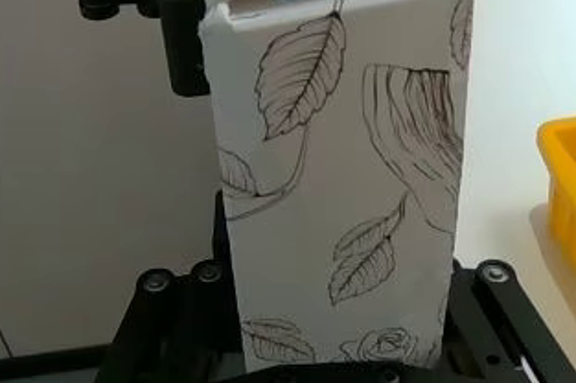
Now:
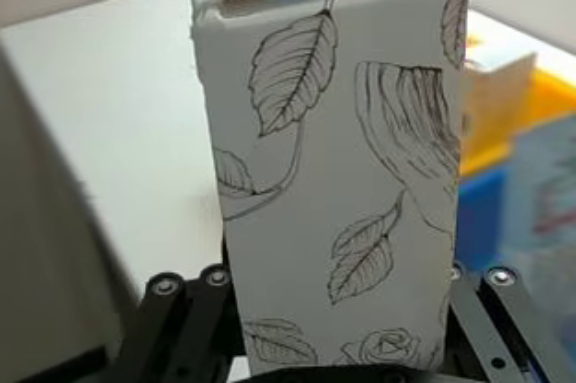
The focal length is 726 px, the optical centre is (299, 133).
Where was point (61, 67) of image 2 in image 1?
hidden
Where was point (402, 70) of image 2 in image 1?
moved
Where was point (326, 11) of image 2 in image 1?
moved
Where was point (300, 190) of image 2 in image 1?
moved
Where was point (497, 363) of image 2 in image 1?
on the gripper
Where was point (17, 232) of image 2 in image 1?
hidden
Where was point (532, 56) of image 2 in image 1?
out of view
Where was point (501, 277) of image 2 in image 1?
on the gripper
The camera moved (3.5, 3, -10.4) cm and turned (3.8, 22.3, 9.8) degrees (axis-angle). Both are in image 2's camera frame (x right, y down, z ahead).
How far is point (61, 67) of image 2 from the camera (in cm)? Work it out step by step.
Match in image 1: hidden, so can't triangulate
Depth by eye ≈ 82.7 cm
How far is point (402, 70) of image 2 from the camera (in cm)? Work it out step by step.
Match in image 1: it moved, so can't triangulate
Depth by eye ≈ 10.2 cm
